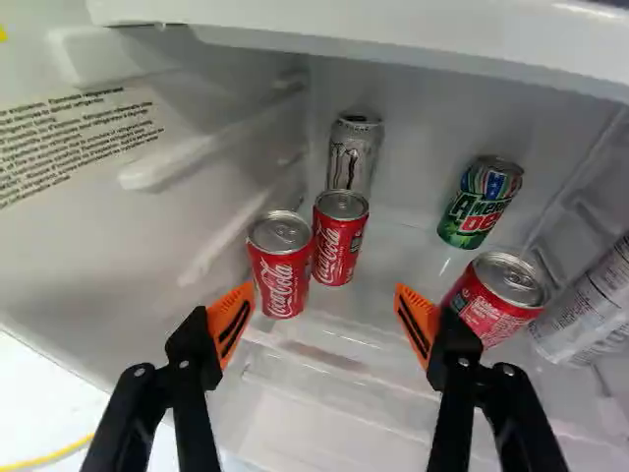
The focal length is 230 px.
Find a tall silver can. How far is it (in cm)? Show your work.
Pixel: (357, 135)
Edges: (329, 146), (377, 156)
Size in the image = sqrt((377 - 329)^2 + (156 - 146)^2) = 49 px
Real size: about 6.0 cm
Distance from the camera = focal length * real size / size in the image = 230 * 6.0 / 49 = 28.2 cm
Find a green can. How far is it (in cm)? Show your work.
Pixel: (492, 181)
Edges: (460, 188), (499, 216)
Size in the image = sqrt((499 - 460)^2 + (216 - 188)^2) = 48 px
Real size: about 6.0 cm
Distance from the camera = focal length * real size / size in the image = 230 * 6.0 / 48 = 28.8 cm
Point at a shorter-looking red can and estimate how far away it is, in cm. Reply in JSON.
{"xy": [498, 294], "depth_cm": 16.9}
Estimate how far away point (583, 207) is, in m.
0.29
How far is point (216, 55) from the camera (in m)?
0.16
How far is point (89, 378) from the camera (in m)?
0.13
